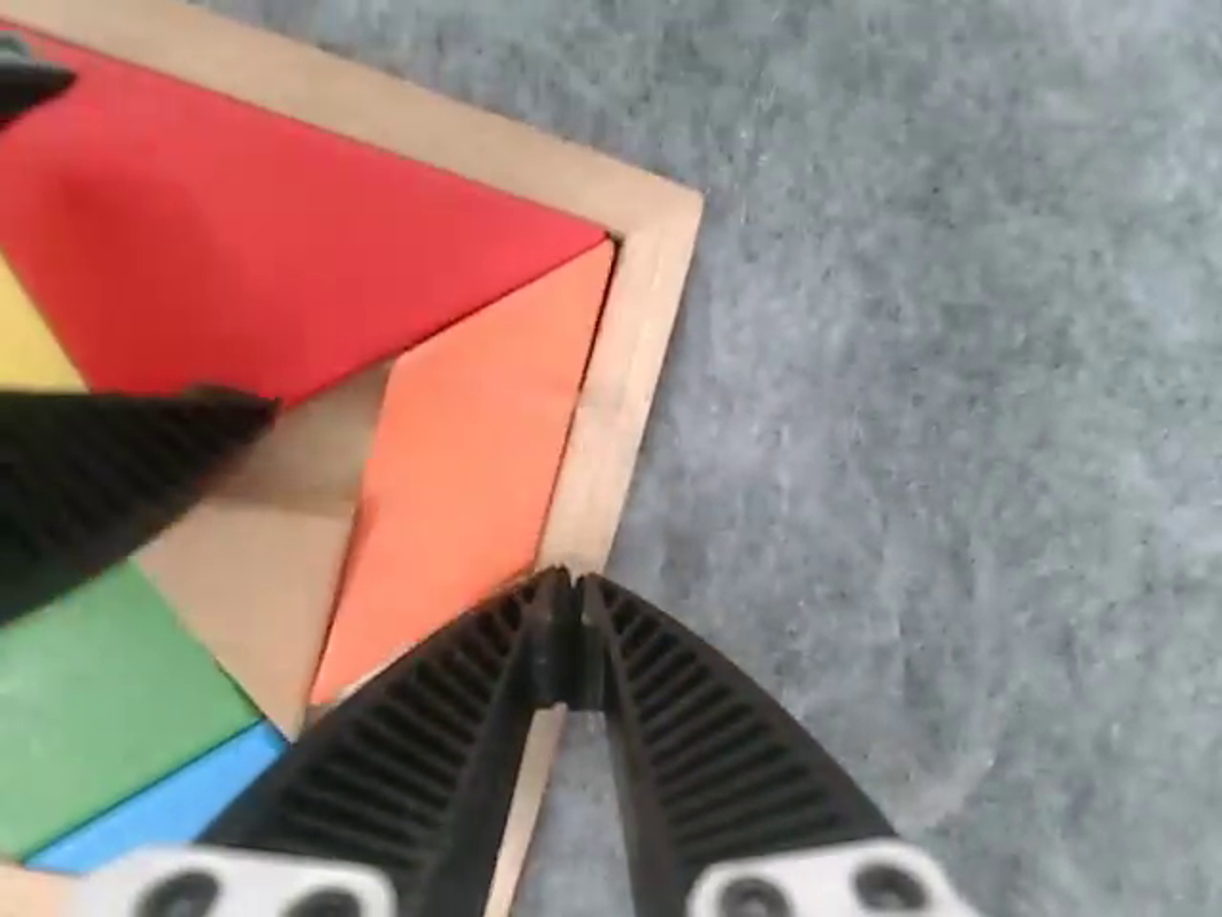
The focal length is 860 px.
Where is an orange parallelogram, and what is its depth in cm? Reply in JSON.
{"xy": [468, 461], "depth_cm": 12.5}
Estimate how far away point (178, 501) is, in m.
0.093
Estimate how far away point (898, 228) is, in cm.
14.1
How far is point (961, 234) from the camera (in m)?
0.143
